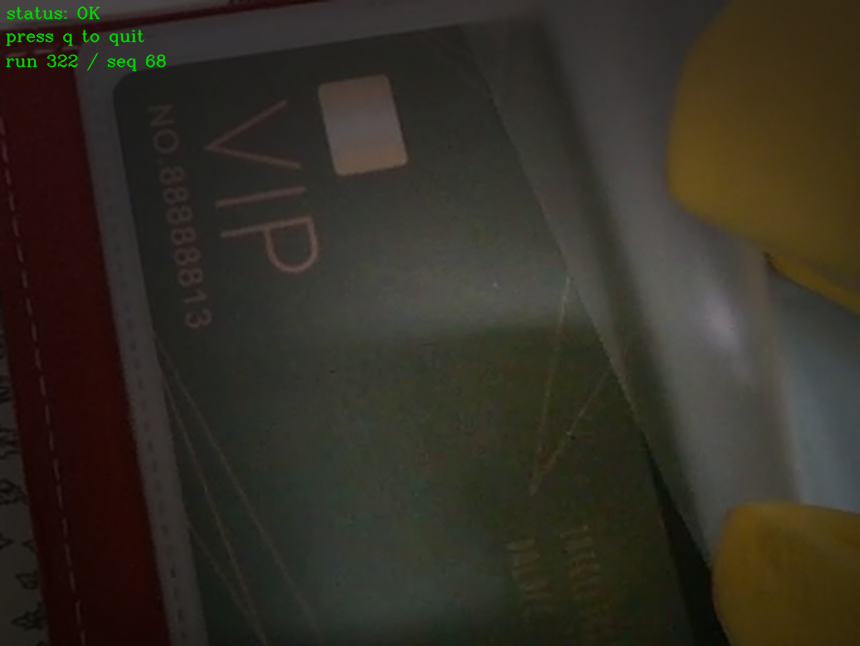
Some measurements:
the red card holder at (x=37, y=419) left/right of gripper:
left
